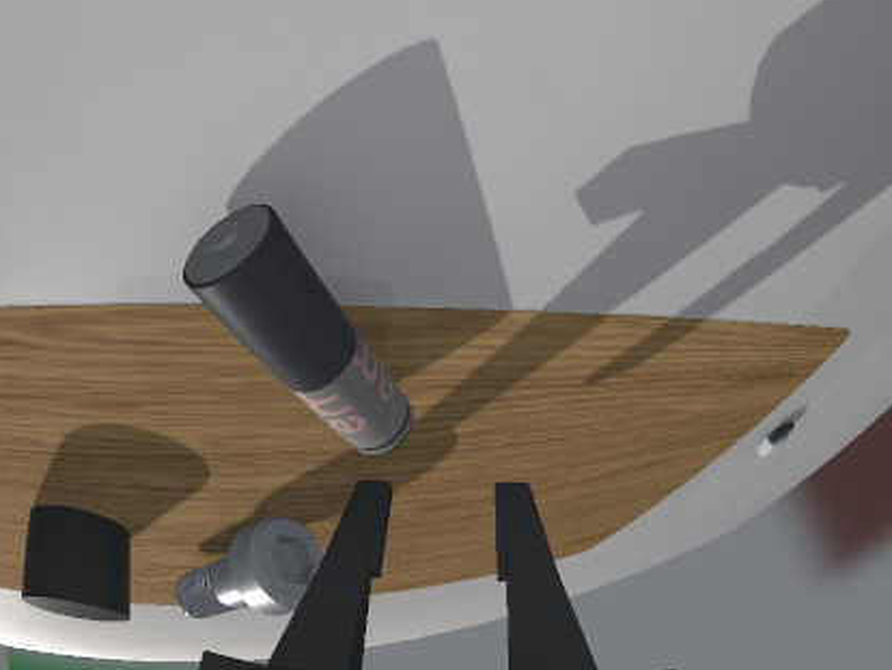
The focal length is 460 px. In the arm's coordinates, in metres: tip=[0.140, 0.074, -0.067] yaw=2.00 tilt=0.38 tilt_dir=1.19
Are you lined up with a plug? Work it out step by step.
Plug: at (774, 440)
Spot straight below the gripper: (433, 450)
Gap right in the picture ≈ 0.183 m
Gap up in the picture ≈ -0.095 m (measured in the arm's xy plane; from this camera angle, the point appears above the landing spot)
Picture right, in the arm's axes = (cos(yaw), sin(yaw)) = (cos(2.00), sin(2.00)) = (-0.416, 0.909)
Picture up, in the arm's axes = (-sin(yaw), cos(yaw)) = (-0.909, -0.416)
Move = gap right × picture right + gap up × picture up = 0.183 × (-0.416, 0.909) + (-0.095) × (-0.909, -0.416) = (0.010, 0.206) m
Goal = tip + move = (0.140, 0.074) + (0.010, 0.206) = (0.150, 0.280) m
Length of the move = √(0.010² + 0.206²) = 0.206 m
Lined up (within 0.02 m)? 0.206 ≥ 0.02, so no
